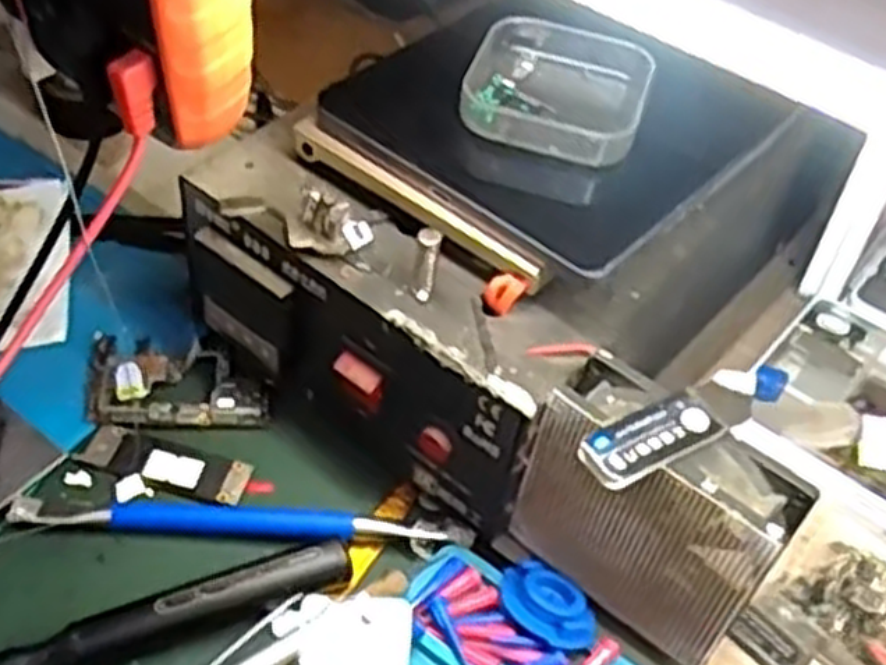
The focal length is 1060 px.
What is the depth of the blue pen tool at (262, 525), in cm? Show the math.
Edges: (10, 511), (446, 533)
Real size parallel to the image plane ≈ 16.1 cm
Size in the image = √((446 − 10)² + (533 − 511)²) = 437 px
Distance from the camera = focal length × real size / size in the image = 1060 × 16.1 / 437 = 39.1 cm
